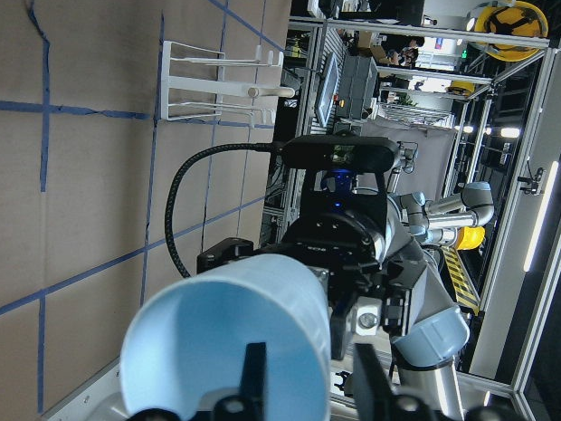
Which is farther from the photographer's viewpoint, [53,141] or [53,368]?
[53,368]

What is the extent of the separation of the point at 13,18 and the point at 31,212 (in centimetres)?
21.8

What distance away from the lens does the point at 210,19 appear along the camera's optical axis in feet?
2.760

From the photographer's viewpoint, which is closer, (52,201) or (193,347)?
(193,347)

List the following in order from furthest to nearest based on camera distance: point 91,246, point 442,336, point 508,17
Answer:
1. point 508,17
2. point 91,246
3. point 442,336

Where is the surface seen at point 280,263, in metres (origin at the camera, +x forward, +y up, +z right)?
(0.182, -0.023, 0.000)

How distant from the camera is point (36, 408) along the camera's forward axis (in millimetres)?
586

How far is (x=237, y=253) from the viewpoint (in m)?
0.291

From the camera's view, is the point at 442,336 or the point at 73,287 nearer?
the point at 442,336

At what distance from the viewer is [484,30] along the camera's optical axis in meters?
1.668

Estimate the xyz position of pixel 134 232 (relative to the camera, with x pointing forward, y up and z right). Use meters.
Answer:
(0.734, -0.038, -0.255)

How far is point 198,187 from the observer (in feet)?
3.086

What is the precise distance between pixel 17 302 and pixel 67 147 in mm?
205

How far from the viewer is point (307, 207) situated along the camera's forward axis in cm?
32.8

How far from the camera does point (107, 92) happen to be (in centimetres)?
60.0

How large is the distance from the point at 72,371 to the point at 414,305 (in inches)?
23.86

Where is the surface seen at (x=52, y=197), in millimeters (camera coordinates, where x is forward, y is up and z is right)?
(541, 16, -293)

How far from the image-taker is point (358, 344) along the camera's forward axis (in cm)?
15.9

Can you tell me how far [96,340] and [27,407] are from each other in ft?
0.451

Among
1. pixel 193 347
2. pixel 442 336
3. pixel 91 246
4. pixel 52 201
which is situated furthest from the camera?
pixel 91 246

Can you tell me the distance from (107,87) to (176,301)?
0.518 m

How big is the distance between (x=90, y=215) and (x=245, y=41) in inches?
24.47

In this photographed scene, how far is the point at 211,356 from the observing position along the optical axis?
7.78 inches
